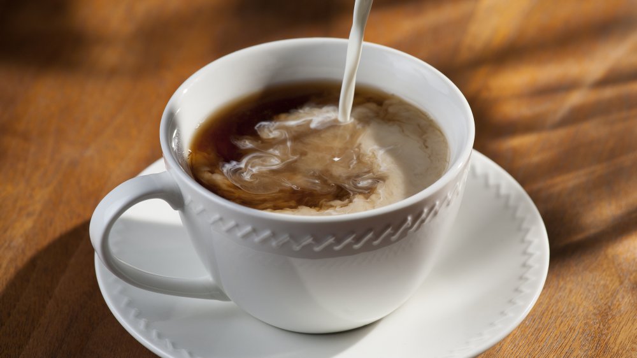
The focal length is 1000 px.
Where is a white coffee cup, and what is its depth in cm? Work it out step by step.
Position in the image: (300, 245)
Opposite edges: (93, 245), (465, 165)
Span in pixels = √((465 − 93)² + (245 − 165)²) = 381 px
Actual span ≈ 11.5 cm
Depth = focal length × actual span / span in pixels = 1000 × 11.5 / 381 = 30.2 cm
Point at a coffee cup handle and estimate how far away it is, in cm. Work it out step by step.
Position in the image: (129, 271)
Opposite edges: (114, 189), (184, 296)
Span in pixels = √((184 − 114)² + (296 − 189)²) = 128 px
Actual span ≈ 3.8 cm
Depth = focal length × actual span / span in pixels = 1000 × 3.8 / 128 = 29.7 cm
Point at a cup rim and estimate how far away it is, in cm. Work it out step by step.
Position in the image: (314, 218)
Opposite edges: (159, 139), (472, 144)
Span in pixels = √((472 − 159)² + (144 − 139)²) = 313 px
Actual span ≈ 9.2 cm
Depth = focal length × actual span / span in pixels = 1000 × 9.2 / 313 = 29.4 cm
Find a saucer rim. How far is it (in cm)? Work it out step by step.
Position in the image: (470, 353)
Opposite edges: (113, 315), (546, 254)
Span in pixels = √((546 − 113)² + (315 − 254)²) = 437 px
Actual span ≈ 14.1 cm
Depth = focal length × actual span / span in pixels = 1000 × 14.1 / 437 = 32.3 cm
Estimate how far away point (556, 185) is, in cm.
39.5
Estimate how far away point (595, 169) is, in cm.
40.4
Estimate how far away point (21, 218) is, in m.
0.384
